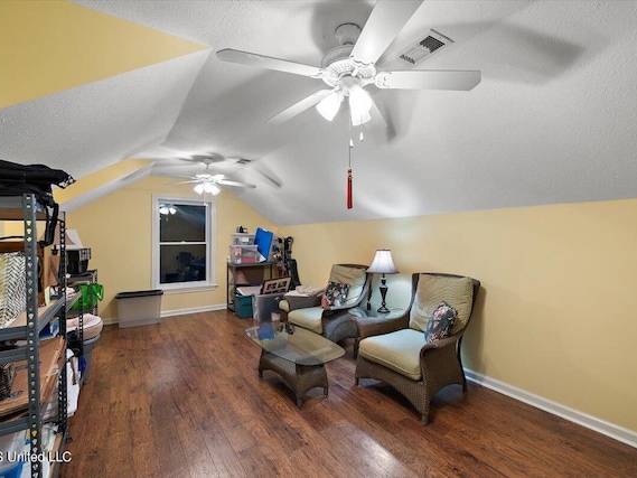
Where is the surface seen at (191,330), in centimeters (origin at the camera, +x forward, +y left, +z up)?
(444, 180, -132)

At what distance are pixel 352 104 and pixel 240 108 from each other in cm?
116

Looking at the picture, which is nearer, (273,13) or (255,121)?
(273,13)

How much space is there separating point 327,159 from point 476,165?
1.46 m

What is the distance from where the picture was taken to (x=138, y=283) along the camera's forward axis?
500 cm

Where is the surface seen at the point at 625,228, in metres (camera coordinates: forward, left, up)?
(1.93, -2.04, 0.07)

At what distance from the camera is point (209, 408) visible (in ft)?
8.03

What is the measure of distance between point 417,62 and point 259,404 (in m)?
2.63

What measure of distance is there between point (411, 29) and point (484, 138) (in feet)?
3.20

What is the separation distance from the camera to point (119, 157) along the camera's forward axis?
9.66 ft

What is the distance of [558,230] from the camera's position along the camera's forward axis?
2.24 meters

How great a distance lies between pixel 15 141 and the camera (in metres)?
1.50

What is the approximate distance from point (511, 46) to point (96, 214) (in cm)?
537

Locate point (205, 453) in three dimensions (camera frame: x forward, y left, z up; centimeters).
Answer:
(193, 70, -134)

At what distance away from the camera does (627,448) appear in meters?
1.86

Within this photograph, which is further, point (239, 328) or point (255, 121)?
point (239, 328)

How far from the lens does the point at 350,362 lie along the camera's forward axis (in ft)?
10.8

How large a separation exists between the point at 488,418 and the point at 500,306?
90cm

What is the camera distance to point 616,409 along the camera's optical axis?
1.96 metres

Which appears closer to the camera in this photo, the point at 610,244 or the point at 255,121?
the point at 610,244

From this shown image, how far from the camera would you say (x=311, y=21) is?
4.74 feet

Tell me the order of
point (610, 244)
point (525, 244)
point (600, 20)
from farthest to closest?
point (525, 244) > point (610, 244) > point (600, 20)

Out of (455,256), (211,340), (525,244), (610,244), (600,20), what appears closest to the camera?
(600,20)
